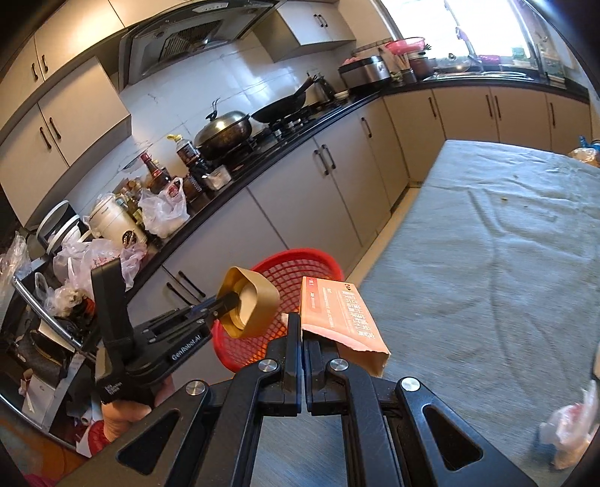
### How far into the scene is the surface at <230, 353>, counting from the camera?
In camera coordinates, the surface at <230, 353> has a depth of 292 mm.

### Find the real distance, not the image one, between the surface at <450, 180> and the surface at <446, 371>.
The distance from the surface at <450, 180> to the surface at <446, 371> is 313 mm.

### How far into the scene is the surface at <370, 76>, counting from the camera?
Measured from the camera, the surface at <370, 76> is 1065 mm away.

